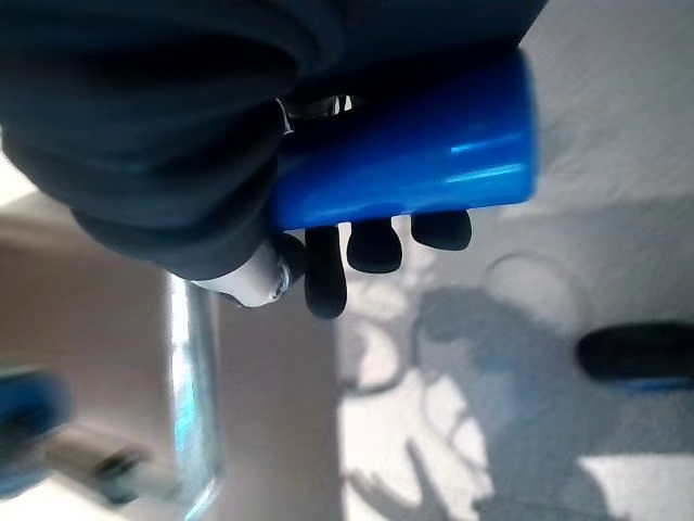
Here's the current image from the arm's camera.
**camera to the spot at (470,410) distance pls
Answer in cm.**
Roughly 45.1 centimeters.

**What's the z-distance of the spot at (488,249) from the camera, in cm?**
The depth is 44.5 centimeters.

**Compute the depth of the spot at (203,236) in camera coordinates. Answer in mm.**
Looks like 68 millimeters.

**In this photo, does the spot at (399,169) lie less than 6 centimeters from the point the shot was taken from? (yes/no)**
no

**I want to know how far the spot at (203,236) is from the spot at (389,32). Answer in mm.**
About 55 millimeters, straight-line.

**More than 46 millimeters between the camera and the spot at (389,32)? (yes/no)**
yes

